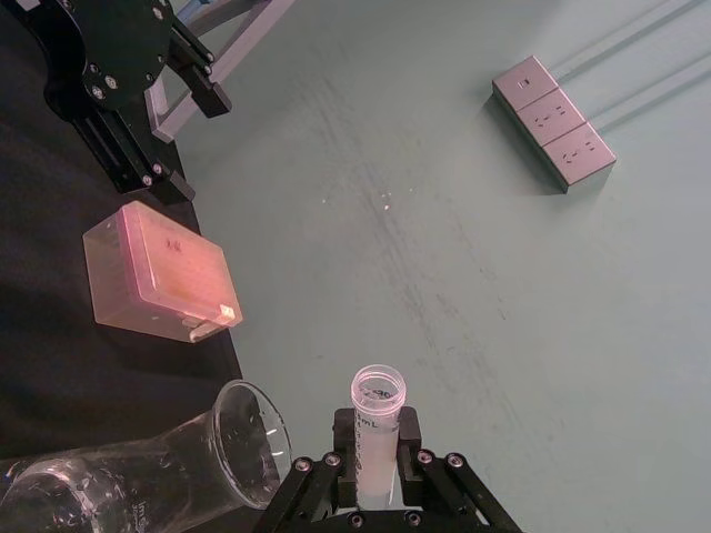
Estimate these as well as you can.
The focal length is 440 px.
**Which is more close to camera, the spot at pixel (248, 373) or the spot at pixel (114, 275)?**
the spot at pixel (114, 275)

**Please give distance of the spot at pixel (248, 373) from the spot at pixel (274, 235). No need to be exact.**
around 28 cm

**Distance, the spot at pixel (114, 275) to the spot at pixel (159, 138)? No need to be exact.**
around 28 cm

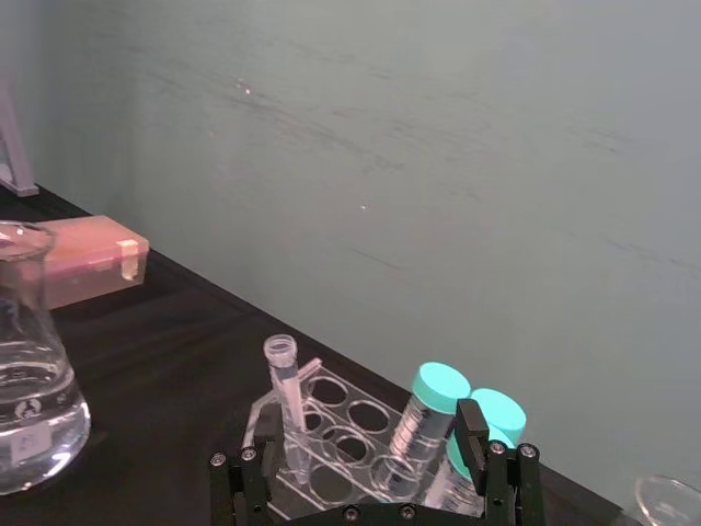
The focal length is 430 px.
**Which is more close to camera, the spot at pixel (309, 186) or the spot at pixel (137, 437)?**
the spot at pixel (137, 437)

**Please give distance of the spot at pixel (309, 186) from the spot at pixel (137, 437). No need to be exact.**
around 61 cm

**Distance, the spot at pixel (698, 213) to the spot at pixel (193, 411)? No need to be exact.**
around 66 cm

